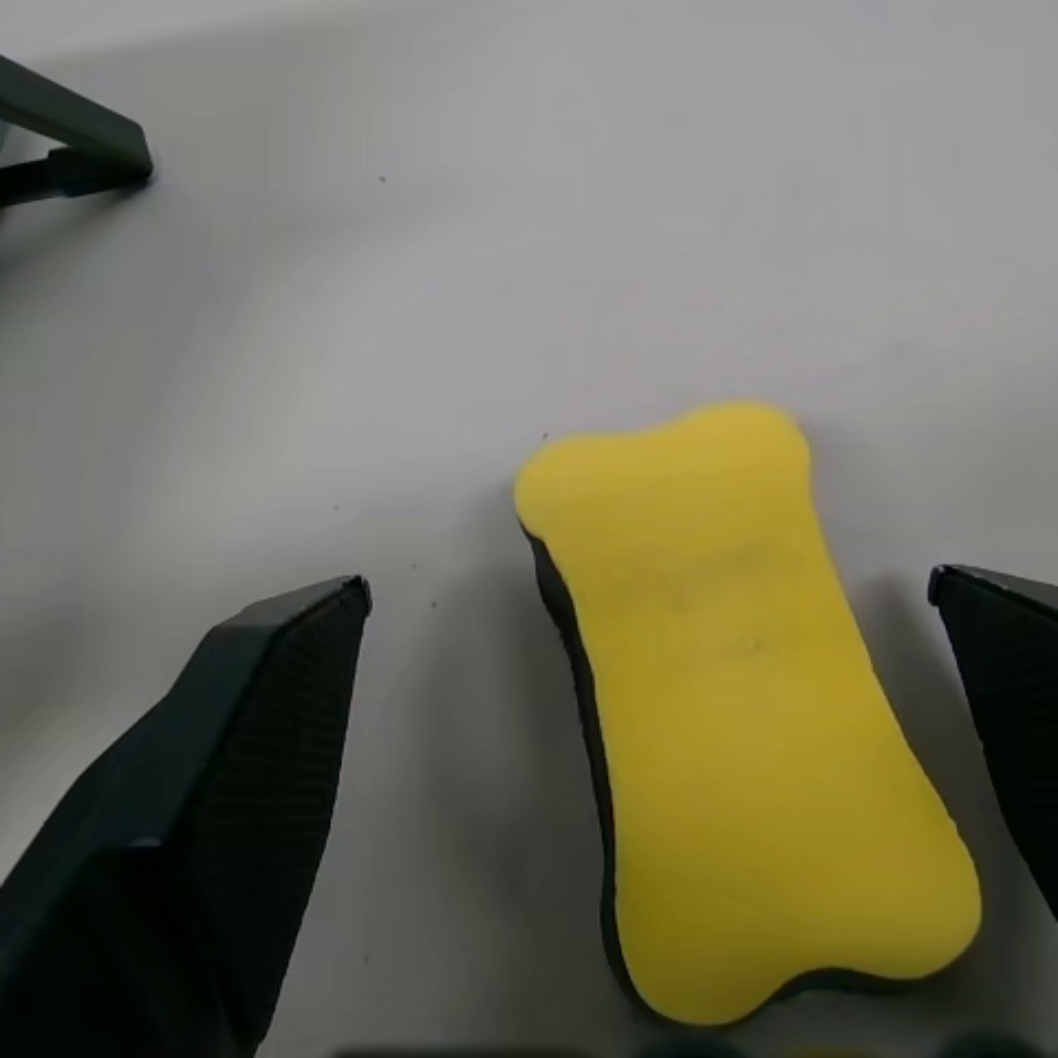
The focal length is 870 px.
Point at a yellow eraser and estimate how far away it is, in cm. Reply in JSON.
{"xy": [785, 854], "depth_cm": 8.2}
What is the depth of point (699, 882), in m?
0.08
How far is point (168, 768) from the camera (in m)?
0.06
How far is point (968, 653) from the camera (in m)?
0.10
